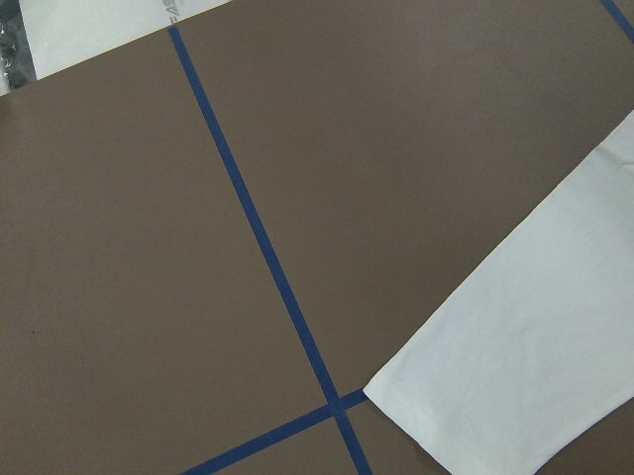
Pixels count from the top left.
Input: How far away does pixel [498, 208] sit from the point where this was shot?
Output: From the lens, pixel [498, 208] is about 15.6 inches away.
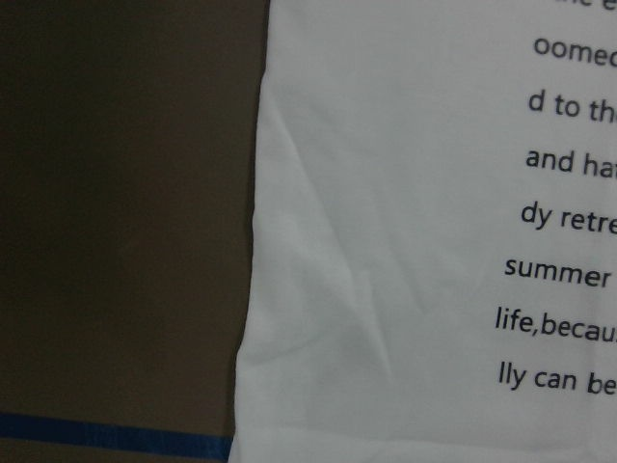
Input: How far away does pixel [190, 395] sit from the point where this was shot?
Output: From the lens, pixel [190, 395] is about 6.9 inches away.
